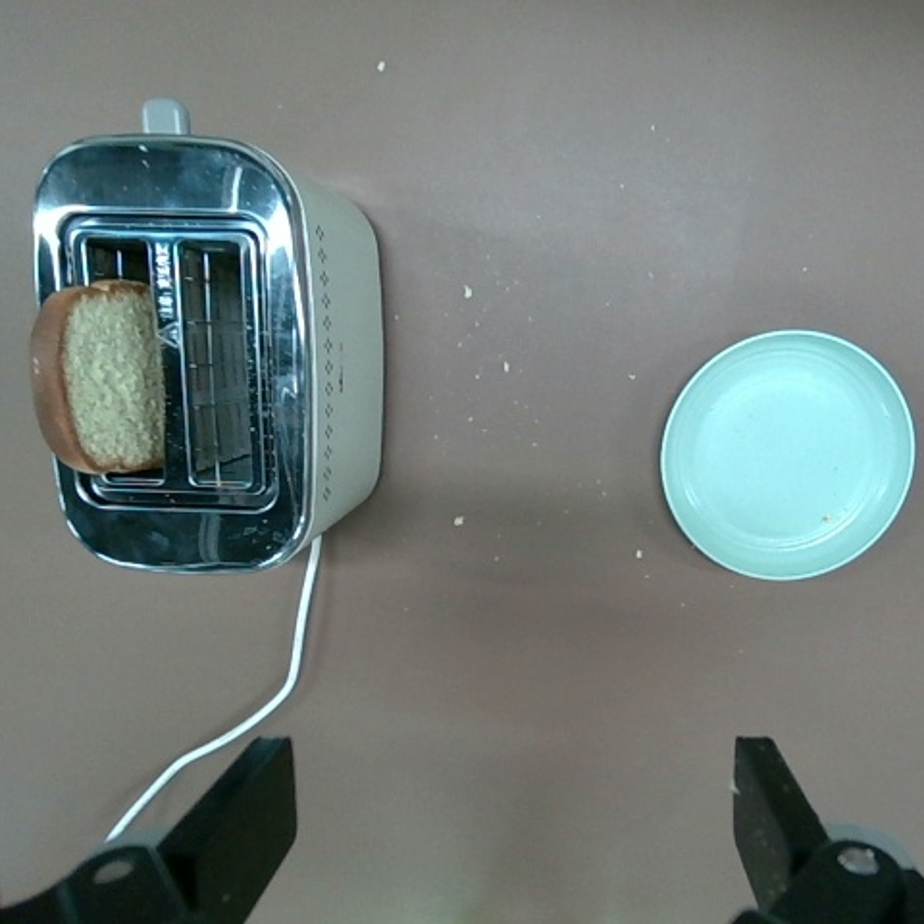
1. Along the tool's pointing axis, how far past the tip is the toaster @ (256,260)?
~25.4 cm.
2. Estimate the vertical offset, in the gripper's own frame, from the end-effector axis to the bread slice @ (99,374).
9.3 cm up.
3. If I want the fingers aimed exactly at the toaster @ (256,260), how do I shift them without going forward?
15.7 cm left; 15.5 cm up.
4. What lateral correction lines the TCP up with the bread slice @ (99,374)?
23.6 cm left.
5. What distance along the pointing axis separates the jaws from the bread slice @ (99,374)?
~23.5 cm.
